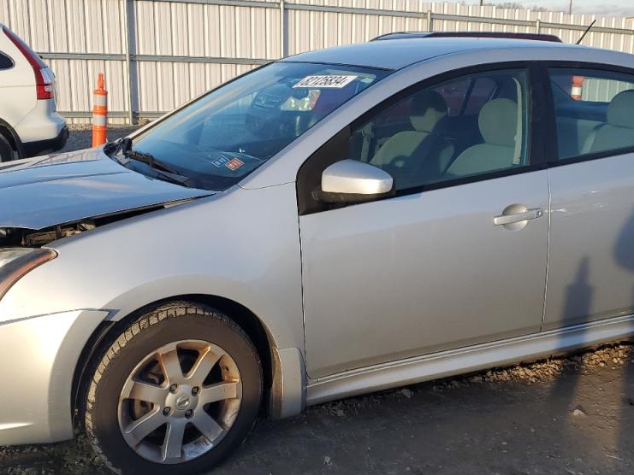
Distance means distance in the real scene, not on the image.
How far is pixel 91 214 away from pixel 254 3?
13896 mm

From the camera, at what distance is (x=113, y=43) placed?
15256 millimetres

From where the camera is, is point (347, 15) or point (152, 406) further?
point (347, 15)

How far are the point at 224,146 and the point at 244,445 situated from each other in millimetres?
1349

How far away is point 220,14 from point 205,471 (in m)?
13.9

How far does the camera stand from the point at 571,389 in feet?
14.1

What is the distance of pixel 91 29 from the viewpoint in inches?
592

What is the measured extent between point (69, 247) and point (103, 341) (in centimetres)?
37

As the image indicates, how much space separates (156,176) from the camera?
3678 millimetres

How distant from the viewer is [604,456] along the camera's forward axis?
11.9 feet

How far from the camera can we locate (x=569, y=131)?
405 cm

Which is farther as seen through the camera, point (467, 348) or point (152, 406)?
point (467, 348)

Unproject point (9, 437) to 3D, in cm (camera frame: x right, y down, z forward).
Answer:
(-112, 73, 302)

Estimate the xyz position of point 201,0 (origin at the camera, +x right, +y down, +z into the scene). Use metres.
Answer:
(-2.17, -4.46, 15.84)

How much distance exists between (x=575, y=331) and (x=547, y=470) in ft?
2.93

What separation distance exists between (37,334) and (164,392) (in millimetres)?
535

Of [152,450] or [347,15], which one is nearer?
[152,450]

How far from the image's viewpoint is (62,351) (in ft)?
9.69

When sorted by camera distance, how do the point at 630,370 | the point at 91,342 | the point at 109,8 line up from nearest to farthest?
the point at 91,342
the point at 630,370
the point at 109,8

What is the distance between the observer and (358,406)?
4.03 meters

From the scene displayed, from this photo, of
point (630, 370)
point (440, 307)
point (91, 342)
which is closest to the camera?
point (91, 342)

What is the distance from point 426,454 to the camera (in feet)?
11.7

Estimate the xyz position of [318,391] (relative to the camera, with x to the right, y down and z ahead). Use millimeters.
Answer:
(7, 654, 3535)
